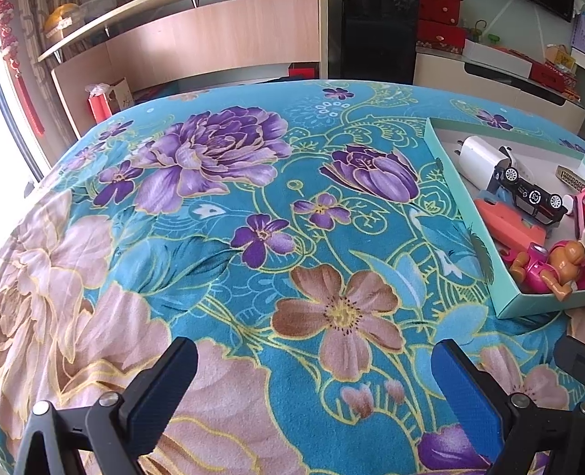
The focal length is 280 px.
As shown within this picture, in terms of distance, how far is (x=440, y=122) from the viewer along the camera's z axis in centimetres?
27.2

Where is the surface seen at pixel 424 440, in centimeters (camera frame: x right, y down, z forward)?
(6.5, 10.2, 10.3)

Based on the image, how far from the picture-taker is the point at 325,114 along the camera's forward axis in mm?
328

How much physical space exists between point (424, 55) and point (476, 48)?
0.332 meters

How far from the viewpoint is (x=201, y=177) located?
26.3cm

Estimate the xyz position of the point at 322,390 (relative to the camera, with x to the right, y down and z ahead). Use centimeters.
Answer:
(1.5, 7.9, 13.0)

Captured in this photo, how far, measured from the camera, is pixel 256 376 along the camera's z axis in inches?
5.38

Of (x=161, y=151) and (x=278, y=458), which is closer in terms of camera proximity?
(x=278, y=458)

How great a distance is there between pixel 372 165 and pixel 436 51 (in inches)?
52.77

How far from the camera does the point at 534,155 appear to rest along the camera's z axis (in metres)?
0.264

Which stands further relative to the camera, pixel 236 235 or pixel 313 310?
pixel 236 235

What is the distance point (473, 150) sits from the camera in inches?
8.31

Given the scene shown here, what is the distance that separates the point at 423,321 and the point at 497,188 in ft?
0.504

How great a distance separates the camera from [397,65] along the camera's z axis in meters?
1.060

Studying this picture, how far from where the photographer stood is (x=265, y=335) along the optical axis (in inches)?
6.03

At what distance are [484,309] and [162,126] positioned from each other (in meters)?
0.433

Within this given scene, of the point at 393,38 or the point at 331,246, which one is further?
the point at 393,38

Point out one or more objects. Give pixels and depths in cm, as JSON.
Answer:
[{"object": "blue floral cloth", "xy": [225, 227], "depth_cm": 21.3}, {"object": "wooden counter", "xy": [216, 40], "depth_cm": 114.9}, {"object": "white plug", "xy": [479, 159], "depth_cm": 20.7}, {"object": "shallow teal tray", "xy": [537, 303], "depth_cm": 12.5}]
